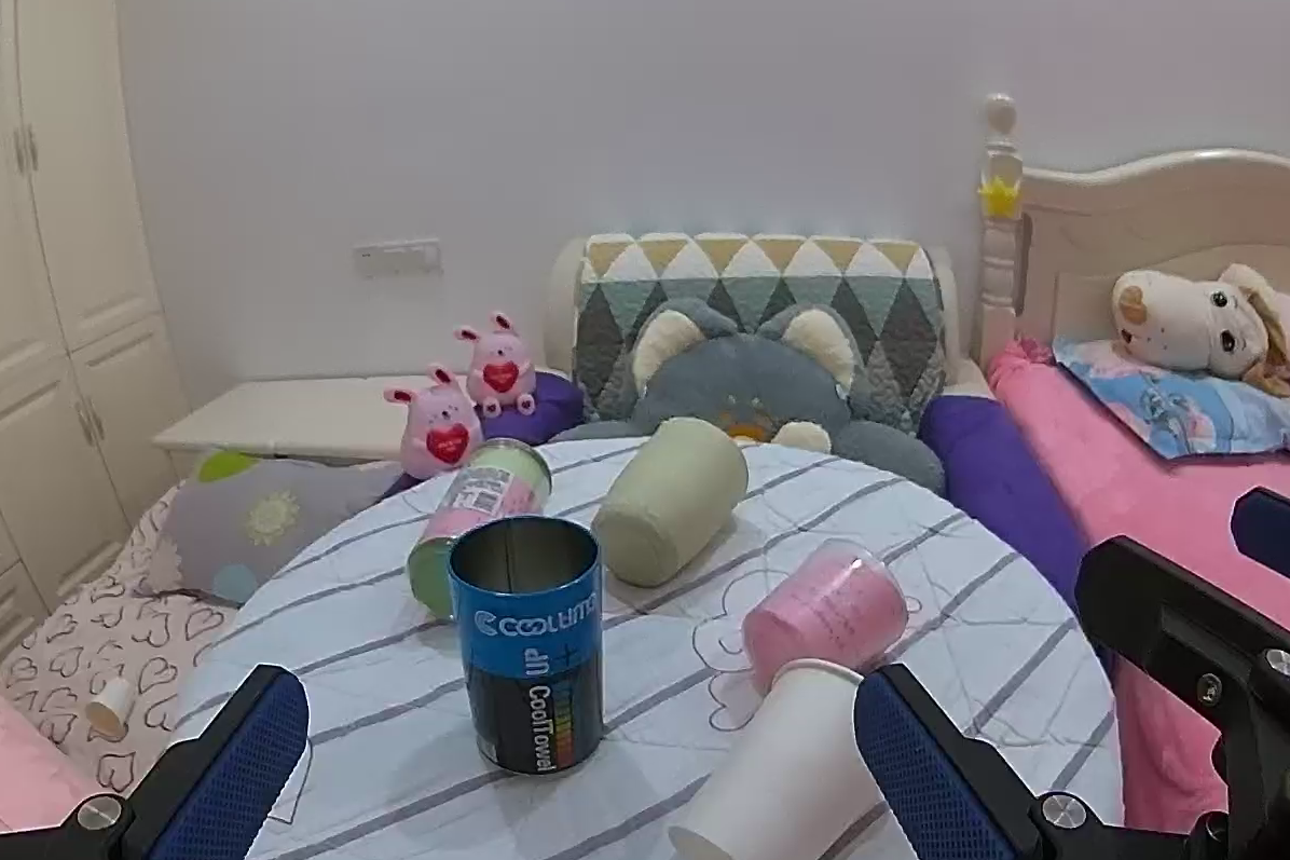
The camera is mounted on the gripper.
width of the blue metal cup near (539,672) - 5.6 cm
depth order the white paper cup near (792,785) vs the pink cup near (839,609) - farther - The pink cup
greater camera distance (the green-and-pink can, the blue metal cup near (539,672)) - The green-and-pink can
the blue metal cup near (539,672) longest visible dimension - 11.7 cm
dist the pink cup near (839,609) to the blue metal cup near (539,672) - 14.4 cm
